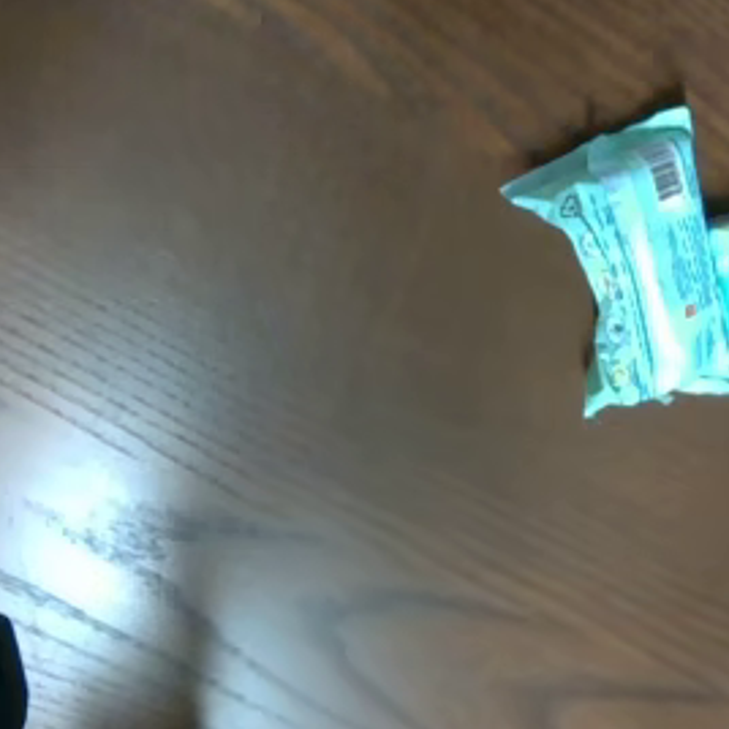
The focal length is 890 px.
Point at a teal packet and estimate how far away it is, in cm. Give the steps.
Pixel: (618, 191)
Edge pixels: (593, 143), (684, 390)
Size in the image = √((684 − 593)² + (390 − 143)²) = 263 px
True size ≈ 10.8 cm
Distance from the camera = focal length × true size / size in the image = 890 × 10.8 / 263 = 36.5 cm
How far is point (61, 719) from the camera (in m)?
0.382
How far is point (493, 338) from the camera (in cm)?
38.4
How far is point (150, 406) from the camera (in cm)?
36.3
